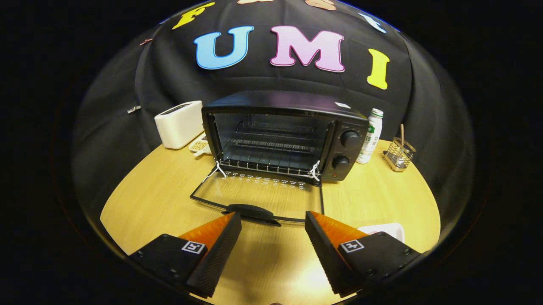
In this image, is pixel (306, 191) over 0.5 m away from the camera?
No
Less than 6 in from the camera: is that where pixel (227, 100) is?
No
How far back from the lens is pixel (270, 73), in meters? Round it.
About 0.52 m
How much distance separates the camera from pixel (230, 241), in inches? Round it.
About 4 in
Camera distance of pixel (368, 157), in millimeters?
About 387 mm
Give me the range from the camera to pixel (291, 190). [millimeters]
About 312 mm
